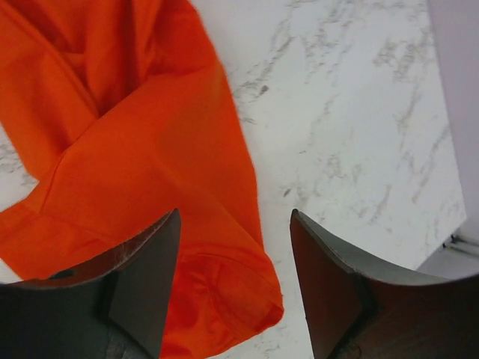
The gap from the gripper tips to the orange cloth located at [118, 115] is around 0.139 m.
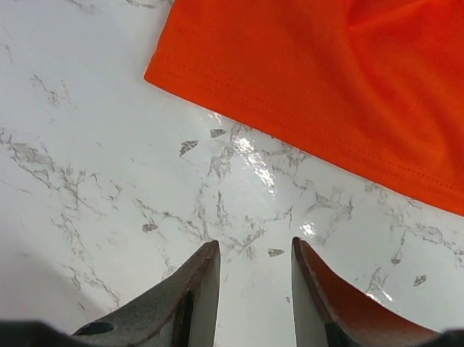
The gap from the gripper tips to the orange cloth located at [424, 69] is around 0.142 m.
